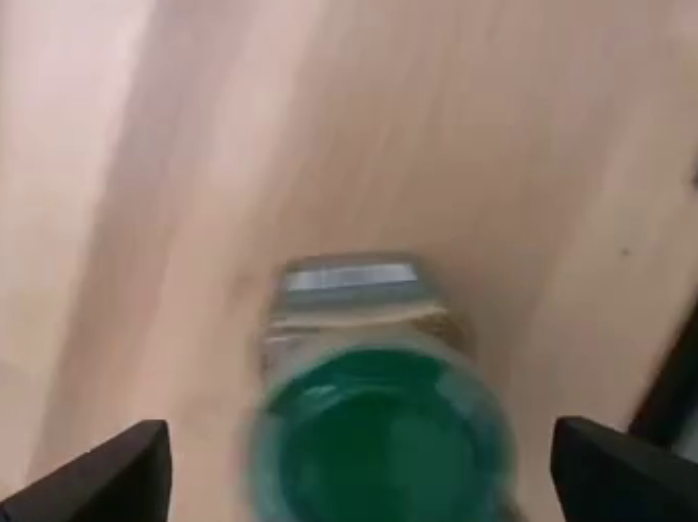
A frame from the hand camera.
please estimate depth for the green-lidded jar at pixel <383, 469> The camera is 11.0 cm from the green-lidded jar at pixel <383, 469>.
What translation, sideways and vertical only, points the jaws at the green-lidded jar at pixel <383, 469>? 0.5 cm right and 0.3 cm down, roughly.
